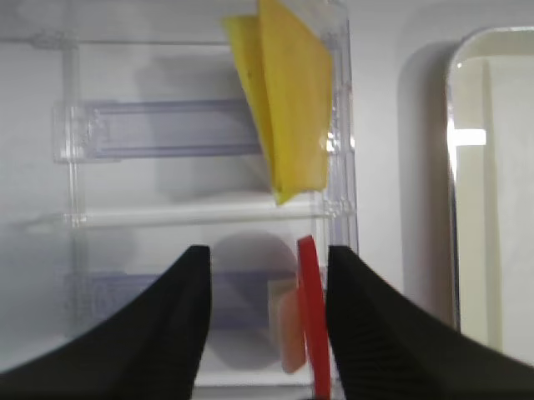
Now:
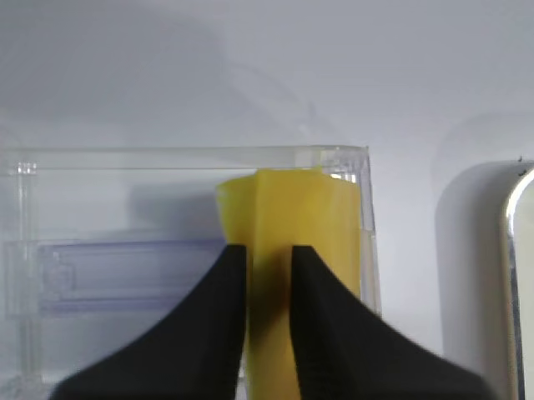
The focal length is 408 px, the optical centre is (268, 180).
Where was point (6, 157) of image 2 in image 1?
[53, 33]
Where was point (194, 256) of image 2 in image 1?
[209, 115]
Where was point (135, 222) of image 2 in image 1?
[160, 87]
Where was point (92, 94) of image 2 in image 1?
out of view
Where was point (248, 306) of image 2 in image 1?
moved
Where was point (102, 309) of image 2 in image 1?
[135, 156]
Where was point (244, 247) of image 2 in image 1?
on the gripper
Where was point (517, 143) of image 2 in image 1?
[460, 28]
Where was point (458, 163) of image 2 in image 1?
[415, 43]
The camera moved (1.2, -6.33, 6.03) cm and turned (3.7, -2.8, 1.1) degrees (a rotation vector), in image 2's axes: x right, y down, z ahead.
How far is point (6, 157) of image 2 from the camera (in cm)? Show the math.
Same point in image 1: (53, 33)
Lens distortion: small
Corrected for the turn = (53, 33) rotated by (-3.7, 2.8, -1.1) degrees = (79, 69)
Parallax in y = 69 - 157 = -88 px
Pixels from centre = 69 - 180 = -111 px
Depth = (focal length · move down - pixels from centre · move ahead) / parallax = (408 · (-6.33) - (-111) · 6.03) / (-88) = (-2582.64 - (-669.33)) / (-88) = -1913.31 / (-88) = 21.7 cm
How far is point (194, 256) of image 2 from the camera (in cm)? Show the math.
Same point in image 1: (209, 115)
Lens distortion: small
Corrected for the turn = (209, 115) rotated by (-3.7, 2.8, -1.1) degrees = (229, 143)
Parallax in y = 143 - 256 = -113 px
Pixels from centre = 143 - 180 = -37 px
Depth = (focal length · move down - pixels from centre · move ahead) / parallax = (408 · (-6.33) - (-37) · 6.03) / (-113) = (-2582.64 - (-223.11)) / (-113) = -2359.53 / (-113) = 20.9 cm
